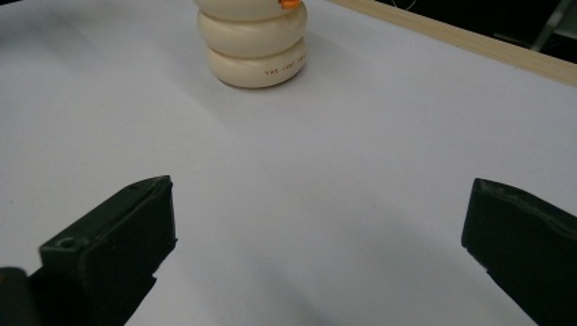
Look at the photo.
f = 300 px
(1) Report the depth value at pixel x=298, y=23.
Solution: roughly 25.8 centimetres
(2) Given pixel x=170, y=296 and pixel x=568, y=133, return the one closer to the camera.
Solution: pixel x=170, y=296
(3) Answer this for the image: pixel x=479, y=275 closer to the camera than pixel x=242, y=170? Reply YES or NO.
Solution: YES
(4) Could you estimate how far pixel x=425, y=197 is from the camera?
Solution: roughly 19.8 centimetres
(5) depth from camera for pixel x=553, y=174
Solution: roughly 20.5 centimetres
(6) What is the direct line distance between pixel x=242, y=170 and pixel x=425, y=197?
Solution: roughly 12.9 centimetres
